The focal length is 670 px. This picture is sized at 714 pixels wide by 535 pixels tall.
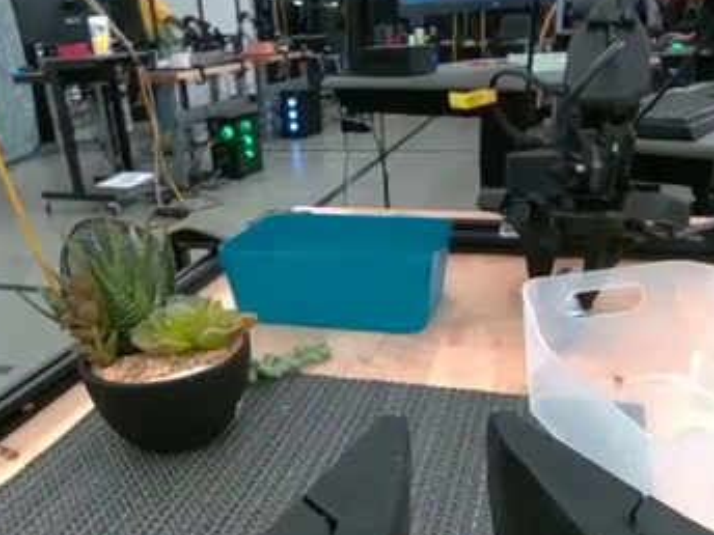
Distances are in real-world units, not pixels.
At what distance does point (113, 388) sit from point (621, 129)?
1.340 feet

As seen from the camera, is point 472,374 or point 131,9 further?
point 131,9

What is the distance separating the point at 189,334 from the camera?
1.303 feet

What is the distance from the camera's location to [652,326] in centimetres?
45.0

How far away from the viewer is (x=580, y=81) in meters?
0.49

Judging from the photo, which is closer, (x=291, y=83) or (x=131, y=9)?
(x=131, y=9)

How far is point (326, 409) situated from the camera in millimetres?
445

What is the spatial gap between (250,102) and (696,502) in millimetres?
4584

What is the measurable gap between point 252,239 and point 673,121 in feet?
2.21

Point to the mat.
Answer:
[187,486]

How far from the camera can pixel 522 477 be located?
8.2 centimetres

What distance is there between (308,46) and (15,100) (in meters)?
1.88

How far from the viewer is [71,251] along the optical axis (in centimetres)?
41.0

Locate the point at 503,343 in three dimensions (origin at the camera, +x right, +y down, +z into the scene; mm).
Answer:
(116, 60, 525)

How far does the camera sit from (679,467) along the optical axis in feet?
0.86

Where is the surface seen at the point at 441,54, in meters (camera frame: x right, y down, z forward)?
(0.167, -0.417, 1.350)

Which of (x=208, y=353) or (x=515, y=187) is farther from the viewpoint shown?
(x=515, y=187)

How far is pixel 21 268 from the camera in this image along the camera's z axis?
10.831 ft
